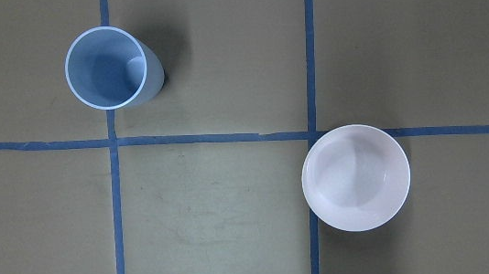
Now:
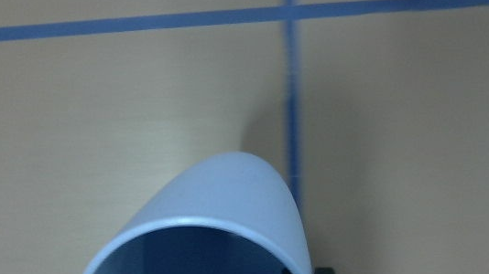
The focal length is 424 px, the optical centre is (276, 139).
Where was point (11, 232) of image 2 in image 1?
[200, 61]
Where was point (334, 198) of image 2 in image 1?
[402, 45]
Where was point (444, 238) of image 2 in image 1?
[471, 74]
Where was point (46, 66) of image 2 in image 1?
out of view
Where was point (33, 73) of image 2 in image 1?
out of view
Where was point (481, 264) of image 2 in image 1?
out of view
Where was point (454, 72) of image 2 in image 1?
out of view
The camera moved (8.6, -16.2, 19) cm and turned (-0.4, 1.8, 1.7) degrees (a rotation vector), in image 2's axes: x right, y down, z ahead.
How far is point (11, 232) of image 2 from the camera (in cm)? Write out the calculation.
In image 1: (200, 61)
Lens distortion: small
Without the rotation = (200, 61) rotated by (0.4, -1.8, -1.7) degrees = (184, 60)
Parallax in x = 184 − 11 = 173 px
Pixels from centre = 184 − 276 = -92 px
Depth = (focal length × move right − pixels from centre × move ahead) ÷ parallax = (424 × 8.6 − (-92) × 19) ÷ 173 = (3646.4 − (-1748)) ÷ 173 = 5394.4 ÷ 173 = 31.2 cm
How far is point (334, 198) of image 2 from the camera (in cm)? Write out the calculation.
In image 1: (402, 45)
Lens distortion: small
Without the rotation = (402, 45) rotated by (0.4, -1.8, -1.7) degrees = (385, 39)
Parallax in y = 39 − 198 = -159 px
Pixels from centre = 39 − 139 = -100 px
Depth = (focal length × move down − pixels from centre × move ahead) ÷ parallax = (424 × (-16.2) − (-100) × 19) ÷ (-159) = (-6868.8 − (-1900)) ÷ (-159) = -4968.8 ÷ (-159) = 31.3 cm
